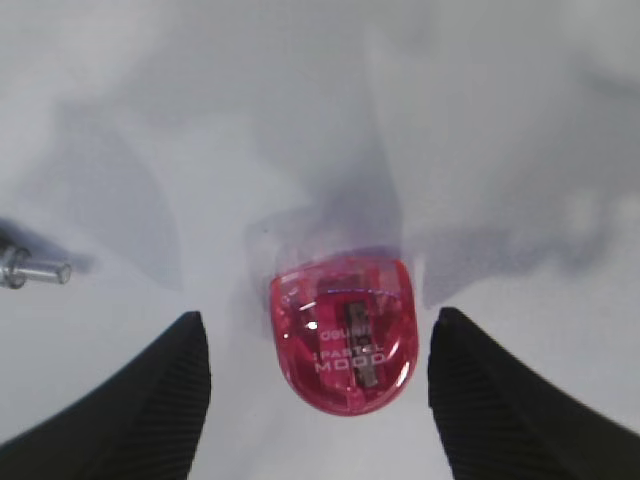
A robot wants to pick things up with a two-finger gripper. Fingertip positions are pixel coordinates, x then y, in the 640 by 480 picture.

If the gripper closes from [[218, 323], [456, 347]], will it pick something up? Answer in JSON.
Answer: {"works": true}

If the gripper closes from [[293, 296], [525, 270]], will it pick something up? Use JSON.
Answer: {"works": false, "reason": "finger_hits_object"}

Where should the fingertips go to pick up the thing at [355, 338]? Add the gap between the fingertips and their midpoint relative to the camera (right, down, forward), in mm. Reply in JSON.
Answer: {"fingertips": [[234, 335], [453, 305]], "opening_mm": 60, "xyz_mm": [6, 27, 134]}

